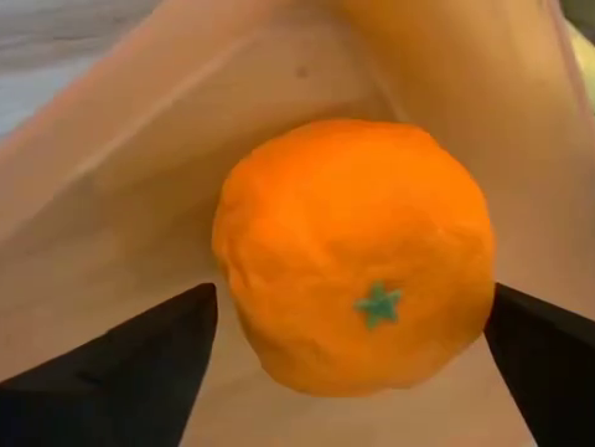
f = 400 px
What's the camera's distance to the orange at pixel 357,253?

The orange at pixel 357,253 sits about 8.1 centimetres away.

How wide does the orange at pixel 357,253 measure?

roughly 5.9 centimetres

